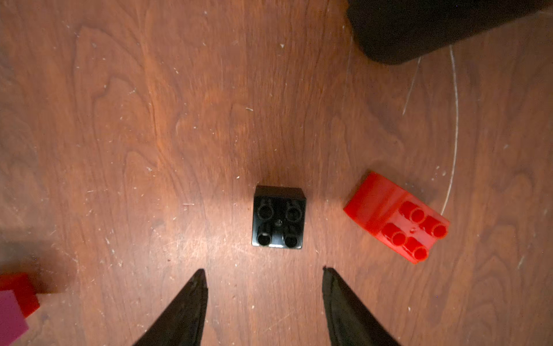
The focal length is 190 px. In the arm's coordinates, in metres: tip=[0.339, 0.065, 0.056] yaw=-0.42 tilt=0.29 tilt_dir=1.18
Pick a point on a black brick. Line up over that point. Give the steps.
Black brick: at (278, 220)
Spot straight below the gripper: (268, 248)
Gap right in the image: about 0.006 m
Gap up in the image: about 0.017 m
Image right, in the arm's axes = (cos(yaw), sin(yaw)) = (cos(-0.42), sin(-0.42)) = (0.913, -0.408)
Image up, in the arm's axes = (-sin(yaw), cos(yaw)) = (0.408, 0.913)
Move = gap right * image right + gap up * image up = 0.006 * (0.913, -0.408) + 0.017 * (0.408, 0.913) = (0.012, 0.013) m
Goal = tip + move = (0.339, 0.065) + (0.012, 0.013) = (0.351, 0.078) m
Distance to move = sqrt(0.012^2 + 0.013^2) = 0.018 m
Already lined up (within 0.02 m)? 0.018 < 0.02, so yes
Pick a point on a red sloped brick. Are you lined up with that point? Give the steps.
Red sloped brick: at (394, 217)
Spot straight below the gripper: (268, 248)
Gap right in the image: about 0.077 m
Gap up in the image: about 0.019 m
Image right, in the arm's axes = (cos(yaw), sin(yaw)) = (cos(-0.42), sin(-0.42)) = (0.913, -0.408)
Image up, in the arm's axes = (-sin(yaw), cos(yaw)) = (0.408, 0.913)
Move = gap right * image right + gap up * image up = 0.077 * (0.913, -0.408) + 0.019 * (0.408, 0.913) = (0.078, -0.014) m
Goal = tip + move = (0.339, 0.065) + (0.078, -0.014) = (0.417, 0.051) m
Distance to move = sqrt(0.078^2 + (-0.014)^2) = 0.079 m
Lined up (within 0.02 m)? 0.079 >= 0.02, so no
